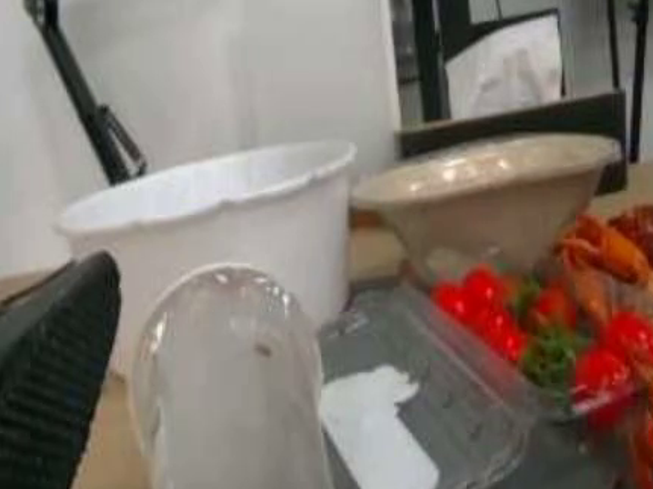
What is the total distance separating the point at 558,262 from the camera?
0.474 m

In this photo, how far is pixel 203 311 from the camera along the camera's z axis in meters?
0.314

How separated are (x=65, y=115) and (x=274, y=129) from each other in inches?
9.84

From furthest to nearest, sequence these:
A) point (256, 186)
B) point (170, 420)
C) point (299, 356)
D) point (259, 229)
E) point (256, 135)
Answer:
point (256, 135) → point (256, 186) → point (259, 229) → point (299, 356) → point (170, 420)

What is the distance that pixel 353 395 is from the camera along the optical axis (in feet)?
1.359

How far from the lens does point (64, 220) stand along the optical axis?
1.774ft

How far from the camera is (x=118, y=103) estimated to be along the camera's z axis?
0.847 metres

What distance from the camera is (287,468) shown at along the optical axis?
0.803ft

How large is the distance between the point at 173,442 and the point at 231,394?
2.4 centimetres

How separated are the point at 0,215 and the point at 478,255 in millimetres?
606

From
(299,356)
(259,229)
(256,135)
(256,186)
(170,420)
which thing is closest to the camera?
(170,420)

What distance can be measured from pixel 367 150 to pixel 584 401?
499mm

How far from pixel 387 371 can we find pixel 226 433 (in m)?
0.185

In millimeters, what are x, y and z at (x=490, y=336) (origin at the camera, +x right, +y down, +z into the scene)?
(91, 38, 400)

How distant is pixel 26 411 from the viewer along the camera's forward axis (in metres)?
0.095

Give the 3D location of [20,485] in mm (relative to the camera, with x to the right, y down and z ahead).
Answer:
(-37, 22, 94)

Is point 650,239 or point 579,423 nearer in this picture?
point 579,423

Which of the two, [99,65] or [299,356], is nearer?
[299,356]

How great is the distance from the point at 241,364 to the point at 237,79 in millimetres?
574

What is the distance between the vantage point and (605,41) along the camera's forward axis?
2.725m

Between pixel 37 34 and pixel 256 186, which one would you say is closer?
pixel 256 186

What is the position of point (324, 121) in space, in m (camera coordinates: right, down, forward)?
(0.003, -0.099, 0.793)

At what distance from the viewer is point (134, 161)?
2.327ft
